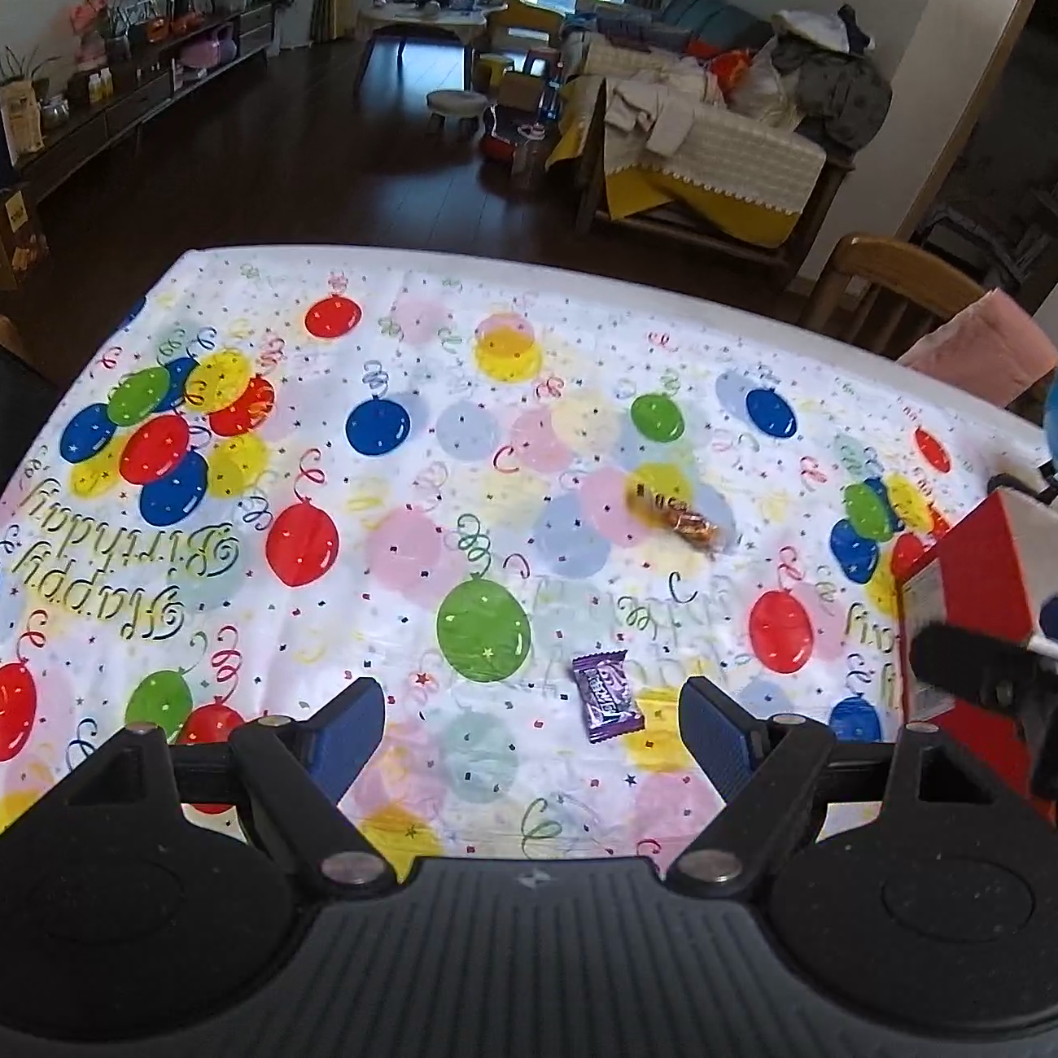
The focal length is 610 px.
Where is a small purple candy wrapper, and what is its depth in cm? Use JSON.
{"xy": [613, 714], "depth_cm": 26.8}
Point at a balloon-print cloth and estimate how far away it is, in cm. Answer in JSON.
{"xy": [324, 468], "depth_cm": 31.6}
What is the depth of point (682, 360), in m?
0.422
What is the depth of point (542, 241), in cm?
177.2
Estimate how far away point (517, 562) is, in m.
0.307
